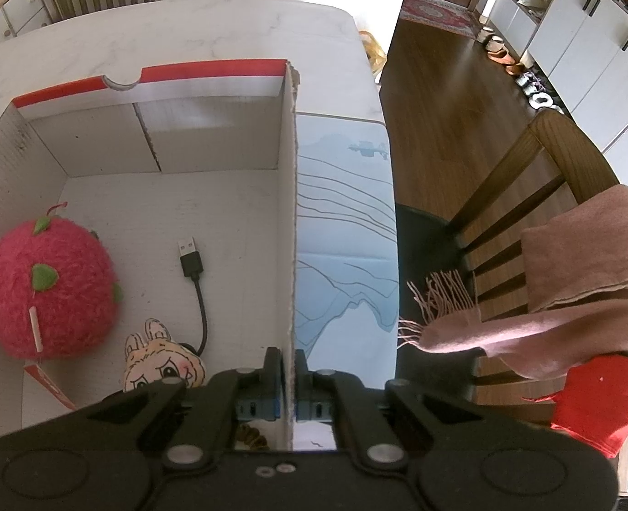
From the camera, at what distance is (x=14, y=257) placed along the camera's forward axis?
0.421 ft

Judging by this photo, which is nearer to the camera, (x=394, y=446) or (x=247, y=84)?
(x=394, y=446)

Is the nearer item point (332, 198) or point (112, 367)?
point (112, 367)

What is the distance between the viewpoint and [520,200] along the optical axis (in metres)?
1.247

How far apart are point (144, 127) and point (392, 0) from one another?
46.56 inches

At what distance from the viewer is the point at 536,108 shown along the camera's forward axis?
160.1 cm

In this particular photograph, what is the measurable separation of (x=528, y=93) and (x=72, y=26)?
223.5cm

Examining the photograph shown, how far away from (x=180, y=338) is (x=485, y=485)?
0.195 metres

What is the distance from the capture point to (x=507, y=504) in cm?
3.7

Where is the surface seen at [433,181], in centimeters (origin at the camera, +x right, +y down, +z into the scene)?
(46.2, -28.6, 123.3)

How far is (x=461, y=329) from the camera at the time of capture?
1.570ft

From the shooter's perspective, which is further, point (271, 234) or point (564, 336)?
point (564, 336)

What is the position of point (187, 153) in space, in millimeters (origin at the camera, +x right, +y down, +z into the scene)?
(-91, -76, 228)

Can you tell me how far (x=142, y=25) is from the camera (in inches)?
14.15

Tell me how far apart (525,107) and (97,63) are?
2130mm

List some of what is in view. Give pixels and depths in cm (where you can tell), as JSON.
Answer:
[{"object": "small bunny toy", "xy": [162, 367]}, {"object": "pink strawberry plush", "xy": [50, 284], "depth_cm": 13.4}, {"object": "red cloth", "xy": [600, 403]}, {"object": "pink scarf", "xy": [577, 275], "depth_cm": 33.5}, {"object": "black USB cable", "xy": [196, 280]}]

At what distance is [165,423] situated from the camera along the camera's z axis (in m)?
0.065

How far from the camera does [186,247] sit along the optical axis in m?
0.217
